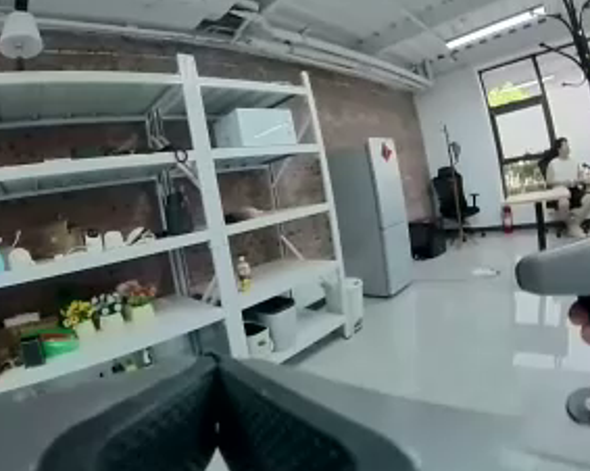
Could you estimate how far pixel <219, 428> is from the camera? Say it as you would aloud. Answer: ten centimetres
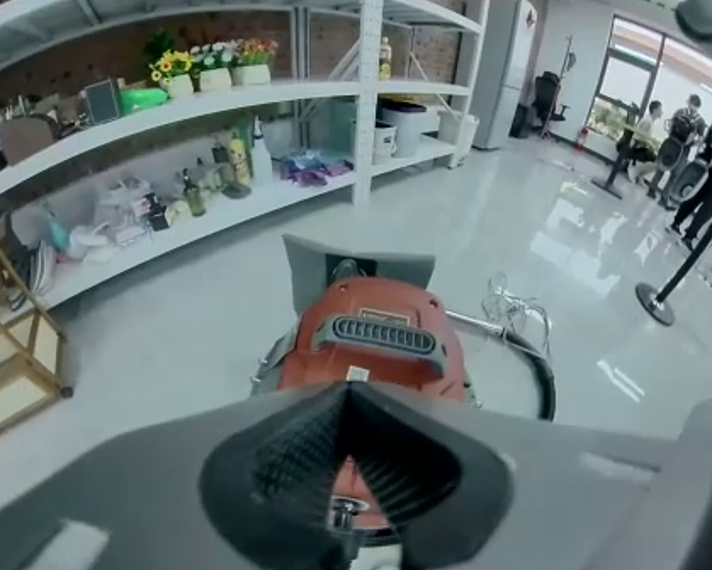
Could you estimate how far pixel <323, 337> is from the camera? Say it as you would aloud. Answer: twenty-six centimetres
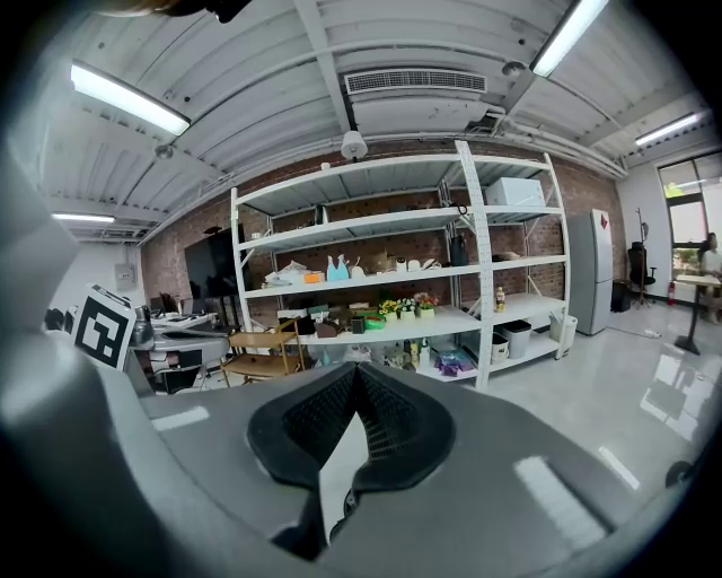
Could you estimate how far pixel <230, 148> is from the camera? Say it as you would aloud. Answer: one hundred forty-four centimetres
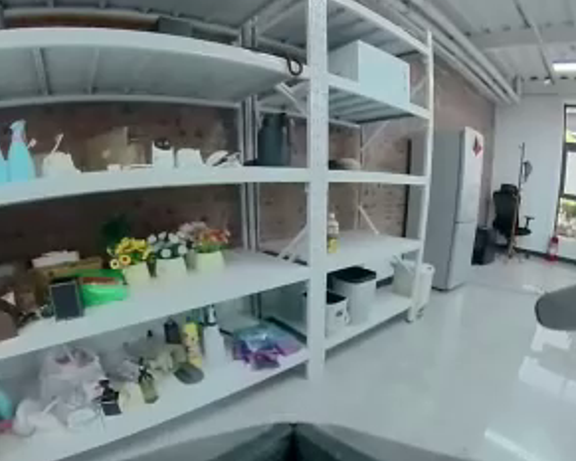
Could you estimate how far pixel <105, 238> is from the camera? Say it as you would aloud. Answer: one hundred nine centimetres
